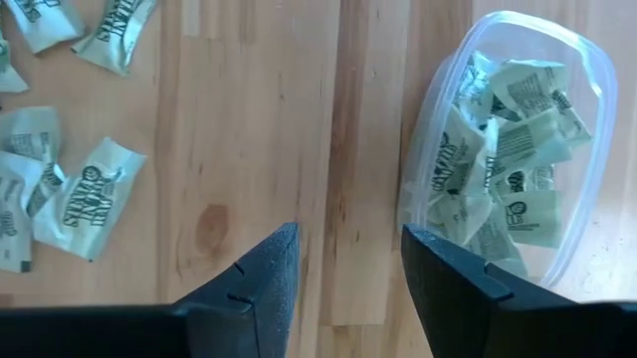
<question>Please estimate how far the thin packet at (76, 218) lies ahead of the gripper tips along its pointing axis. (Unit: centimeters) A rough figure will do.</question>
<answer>approximately 5 centimeters</answer>
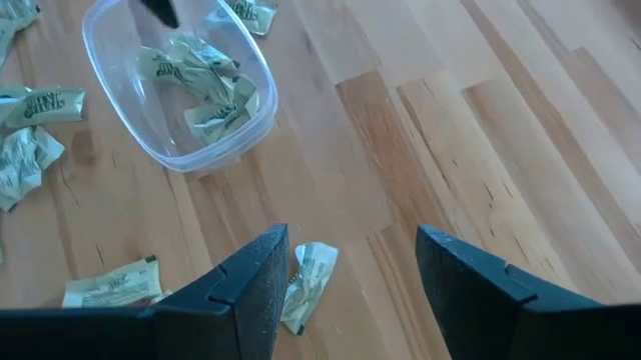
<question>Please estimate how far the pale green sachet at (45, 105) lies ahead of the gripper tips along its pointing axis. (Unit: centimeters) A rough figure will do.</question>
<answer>approximately 16 centimeters</answer>
